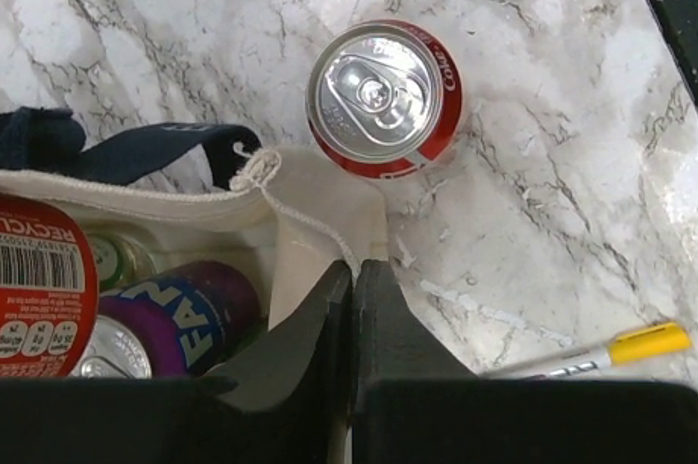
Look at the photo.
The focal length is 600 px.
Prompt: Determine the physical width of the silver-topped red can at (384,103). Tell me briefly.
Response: Width-wise, the silver-topped red can at (384,103) comes in at 6 cm.

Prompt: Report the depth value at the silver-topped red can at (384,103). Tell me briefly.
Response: The silver-topped red can at (384,103) is at a depth of 23 cm.

